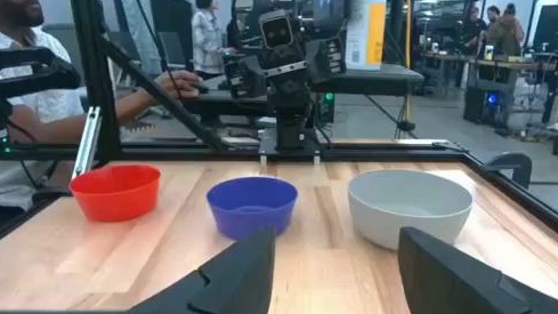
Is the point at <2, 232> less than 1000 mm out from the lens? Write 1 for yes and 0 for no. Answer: 1
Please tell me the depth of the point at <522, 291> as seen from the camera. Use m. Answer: 0.062 m.
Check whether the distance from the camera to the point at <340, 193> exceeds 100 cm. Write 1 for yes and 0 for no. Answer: 0
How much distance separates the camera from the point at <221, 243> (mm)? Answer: 466 mm.
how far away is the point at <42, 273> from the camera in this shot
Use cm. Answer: 41.3 cm.
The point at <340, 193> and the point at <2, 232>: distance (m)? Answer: 0.471 m.
